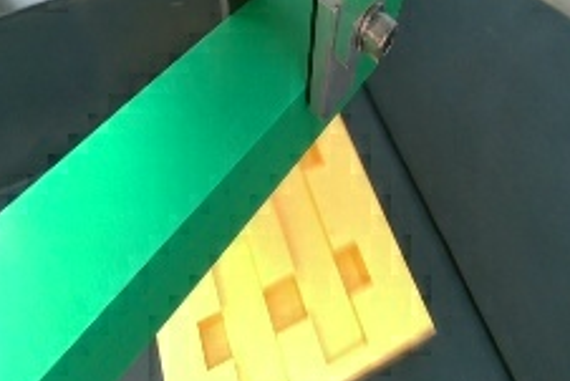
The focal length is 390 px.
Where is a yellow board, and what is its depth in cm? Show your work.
Location: (319, 291)
Edges: (162, 354), (386, 227)
Size in the image = √((386 - 162)² + (354 - 227)²) = 257 px
Actual size ≈ 22.2 cm
Distance from the camera = focal length × actual size / size in the image = 390 × 22.2 / 257 = 33.7 cm
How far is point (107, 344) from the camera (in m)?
0.11
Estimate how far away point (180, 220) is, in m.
0.12
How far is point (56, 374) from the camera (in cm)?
9.7
